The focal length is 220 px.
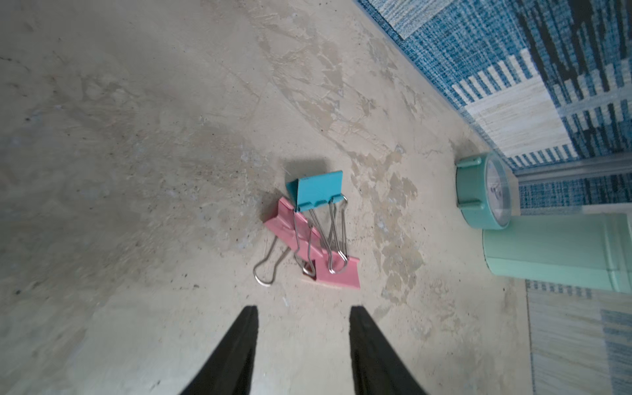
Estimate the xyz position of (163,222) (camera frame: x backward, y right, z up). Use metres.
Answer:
(-0.137, -0.088, -0.018)

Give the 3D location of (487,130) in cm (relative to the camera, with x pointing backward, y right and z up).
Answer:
(-49.5, 40.9, 12.9)

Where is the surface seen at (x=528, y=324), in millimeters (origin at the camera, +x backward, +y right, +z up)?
(-500, 505, -281)

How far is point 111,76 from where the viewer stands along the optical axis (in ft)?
0.431

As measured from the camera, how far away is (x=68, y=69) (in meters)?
0.121

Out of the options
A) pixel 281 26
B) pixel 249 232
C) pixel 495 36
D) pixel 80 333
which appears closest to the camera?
pixel 80 333

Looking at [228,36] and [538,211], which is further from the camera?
[538,211]

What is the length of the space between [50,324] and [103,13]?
16.4cm

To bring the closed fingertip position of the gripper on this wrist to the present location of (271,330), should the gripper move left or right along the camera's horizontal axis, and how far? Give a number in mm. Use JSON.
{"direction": "left", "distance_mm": 26}

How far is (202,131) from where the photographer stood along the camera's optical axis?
0.156m

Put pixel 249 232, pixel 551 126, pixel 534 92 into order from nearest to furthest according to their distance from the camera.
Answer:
pixel 249 232, pixel 534 92, pixel 551 126

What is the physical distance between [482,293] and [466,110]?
33.1cm

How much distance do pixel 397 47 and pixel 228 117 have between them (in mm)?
302

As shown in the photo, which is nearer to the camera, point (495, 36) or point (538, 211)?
point (495, 36)

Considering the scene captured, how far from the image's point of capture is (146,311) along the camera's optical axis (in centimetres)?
12.7

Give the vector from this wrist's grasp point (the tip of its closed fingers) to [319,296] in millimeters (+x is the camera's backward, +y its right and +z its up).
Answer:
(-98, 12, -36)

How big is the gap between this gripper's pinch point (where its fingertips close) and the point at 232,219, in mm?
90

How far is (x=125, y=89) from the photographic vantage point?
0.134 m

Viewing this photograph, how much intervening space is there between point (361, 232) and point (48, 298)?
22.2cm

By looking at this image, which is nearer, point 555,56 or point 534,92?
point 555,56

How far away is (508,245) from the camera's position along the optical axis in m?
0.378

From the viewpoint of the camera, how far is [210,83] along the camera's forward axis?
16.4 cm

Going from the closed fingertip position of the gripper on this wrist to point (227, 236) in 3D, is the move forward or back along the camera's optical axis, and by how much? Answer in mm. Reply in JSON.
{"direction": "forward", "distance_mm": 61}

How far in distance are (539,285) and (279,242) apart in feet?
2.334

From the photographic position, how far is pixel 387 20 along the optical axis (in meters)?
0.324

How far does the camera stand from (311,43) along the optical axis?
0.740ft

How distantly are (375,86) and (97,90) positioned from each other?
267 mm
